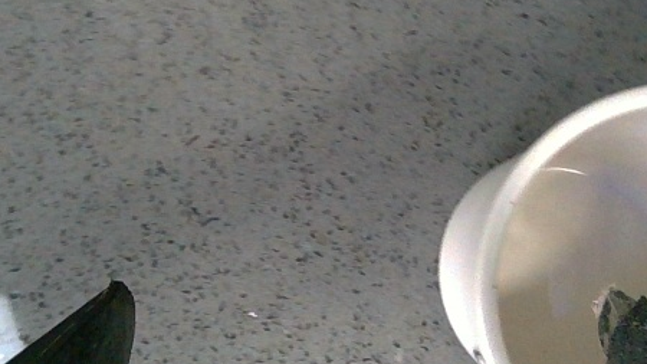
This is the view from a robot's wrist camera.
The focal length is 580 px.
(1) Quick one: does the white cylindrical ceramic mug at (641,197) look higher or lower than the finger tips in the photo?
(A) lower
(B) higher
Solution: B
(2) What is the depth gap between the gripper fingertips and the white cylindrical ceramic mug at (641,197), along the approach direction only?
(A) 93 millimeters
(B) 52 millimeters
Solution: A
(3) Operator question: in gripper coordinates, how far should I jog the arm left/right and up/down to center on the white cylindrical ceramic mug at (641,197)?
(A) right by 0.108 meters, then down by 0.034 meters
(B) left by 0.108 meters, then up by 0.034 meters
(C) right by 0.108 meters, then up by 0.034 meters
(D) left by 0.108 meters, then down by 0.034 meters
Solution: A
